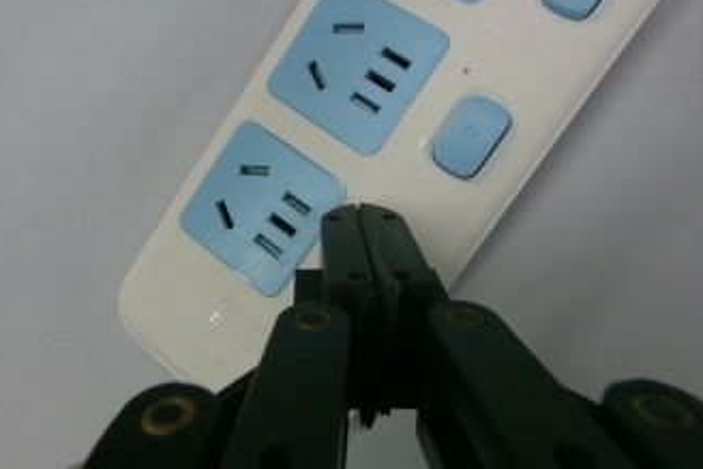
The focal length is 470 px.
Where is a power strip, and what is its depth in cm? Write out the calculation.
Position in the image: (442, 54)
Edge pixels: (272, 48), (501, 215)
Size in the image = √((501 - 272)² + (215 - 48)²) = 283 px
Physical size ≈ 7.0 cm
Distance = focal length · physical size / size in the image = 470 · 7.0 / 283 = 11.6 cm
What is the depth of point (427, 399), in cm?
7.5
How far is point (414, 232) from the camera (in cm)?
10.8
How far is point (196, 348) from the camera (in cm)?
12.1
